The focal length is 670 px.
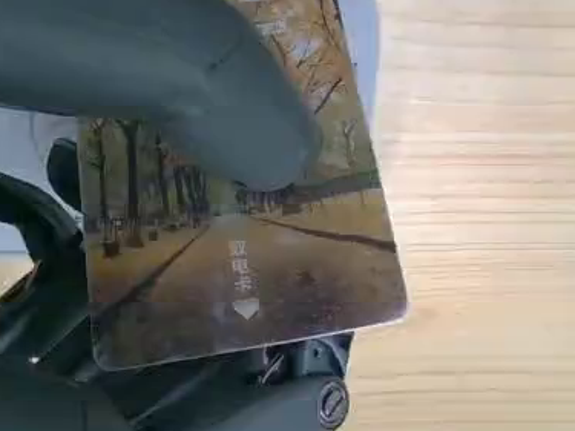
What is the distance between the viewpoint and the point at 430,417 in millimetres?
277

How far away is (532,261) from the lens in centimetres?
22.7

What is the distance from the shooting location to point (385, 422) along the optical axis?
0.277 m

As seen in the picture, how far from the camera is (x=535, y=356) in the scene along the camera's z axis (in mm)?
257

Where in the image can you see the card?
(236, 194)

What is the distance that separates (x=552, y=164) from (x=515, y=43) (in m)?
0.044

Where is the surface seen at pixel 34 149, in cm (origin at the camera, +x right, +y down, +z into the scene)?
(-7.2, -1.9, 19.2)

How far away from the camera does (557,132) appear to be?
7.77 inches

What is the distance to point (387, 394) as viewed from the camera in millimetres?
266

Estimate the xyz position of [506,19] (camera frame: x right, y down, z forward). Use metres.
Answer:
(0.058, -0.051, 0.177)

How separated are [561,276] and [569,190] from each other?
0.038 m

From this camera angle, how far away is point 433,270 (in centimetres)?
22.8

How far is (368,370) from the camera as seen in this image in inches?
10.07

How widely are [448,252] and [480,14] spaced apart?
0.265 feet

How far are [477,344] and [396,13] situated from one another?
0.441 feet
